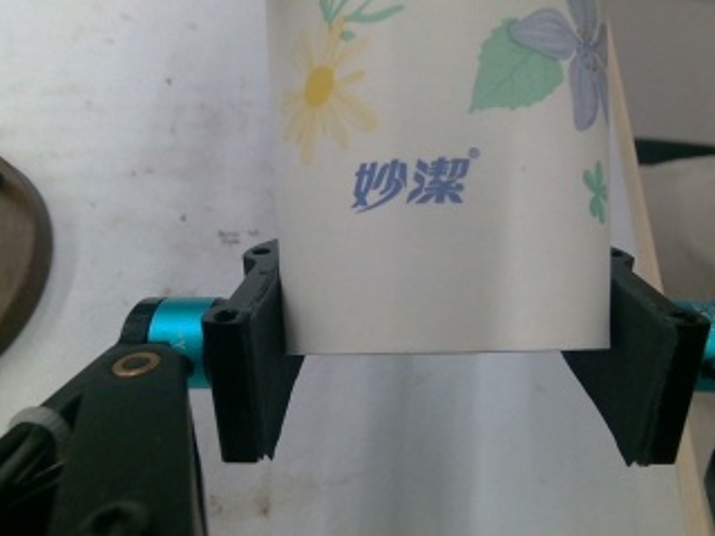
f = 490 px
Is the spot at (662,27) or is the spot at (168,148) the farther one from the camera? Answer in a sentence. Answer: For the spot at (662,27) versus the spot at (168,148), the deeper object is the spot at (662,27).
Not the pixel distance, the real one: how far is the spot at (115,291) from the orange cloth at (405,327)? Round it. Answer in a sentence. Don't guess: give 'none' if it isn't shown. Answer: none
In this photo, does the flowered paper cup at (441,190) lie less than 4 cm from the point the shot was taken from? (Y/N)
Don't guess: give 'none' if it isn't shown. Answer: N
